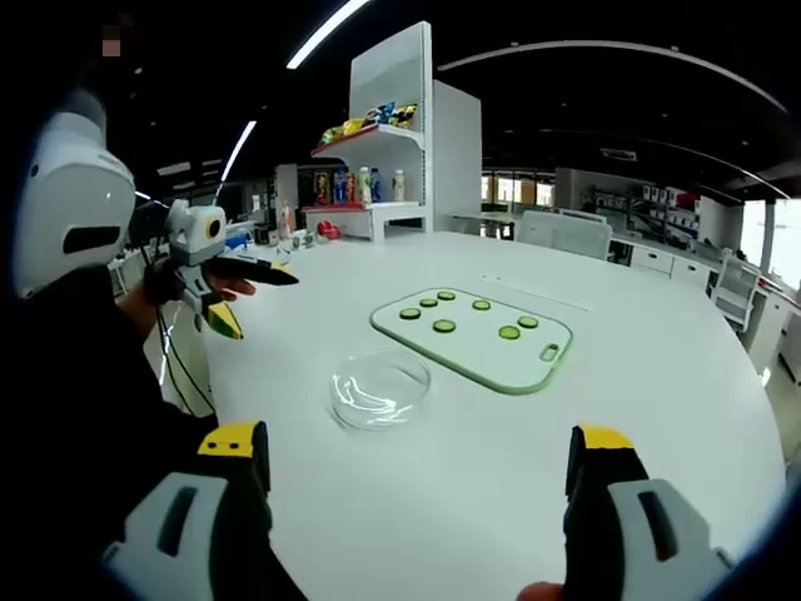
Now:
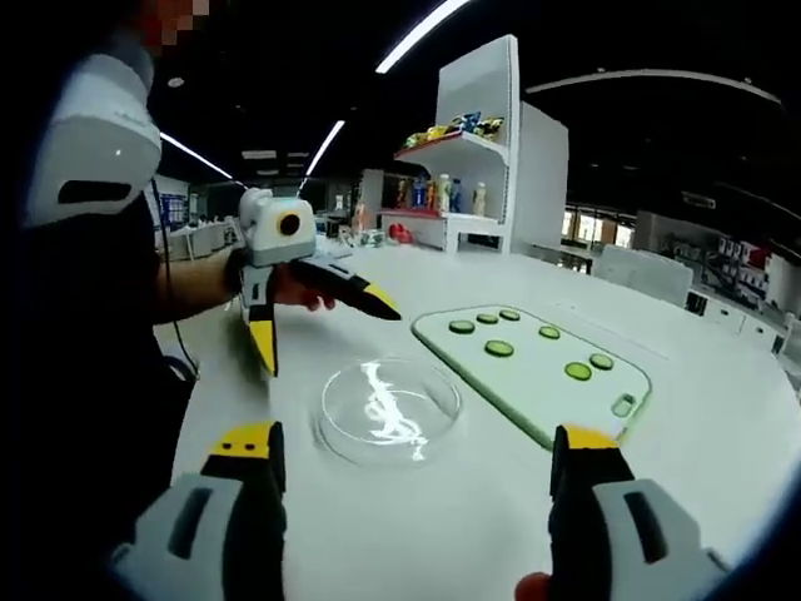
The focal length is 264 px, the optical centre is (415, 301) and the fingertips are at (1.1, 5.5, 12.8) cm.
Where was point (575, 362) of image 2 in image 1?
[506, 326]
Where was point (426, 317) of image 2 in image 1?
[379, 310]
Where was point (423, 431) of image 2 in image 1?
[405, 401]
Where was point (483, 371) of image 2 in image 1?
[436, 345]
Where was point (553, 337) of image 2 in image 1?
[485, 308]
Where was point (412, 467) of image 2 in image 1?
[403, 427]
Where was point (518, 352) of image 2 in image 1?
[459, 326]
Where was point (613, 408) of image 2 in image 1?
[541, 356]
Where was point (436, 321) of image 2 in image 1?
[388, 312]
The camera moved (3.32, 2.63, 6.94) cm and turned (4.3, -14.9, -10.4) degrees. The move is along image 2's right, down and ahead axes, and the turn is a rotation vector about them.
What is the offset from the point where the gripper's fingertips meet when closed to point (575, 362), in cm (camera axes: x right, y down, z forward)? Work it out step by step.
In image 1: (506, 326)
Lens distortion: too large to triangulate
Depth by eye ~ 26.2 cm
Right of the camera ~ 18.7 cm
Down from the camera ~ 7.1 cm
Offset = (right, down, depth) - fingertips = (18.7, 7.1, 26.2) - (1.1, 5.5, 12.8) = (17.6, 1.6, 13.4) cm
If I closed now, would that point be between the fingertips? no
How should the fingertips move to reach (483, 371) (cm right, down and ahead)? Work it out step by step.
In image 1: (436, 345)
Lens distortion: too large to triangulate
Depth by eye ~ 24.7 cm
Right of the camera ~ 6.7 cm
Down from the camera ~ 6.8 cm
Offset = (right, down, depth) - fingertips = (6.7, 6.8, 24.7) - (1.1, 5.5, 12.8) = (5.6, 1.3, 11.9) cm
If I closed now, would that point be between the fingertips? no
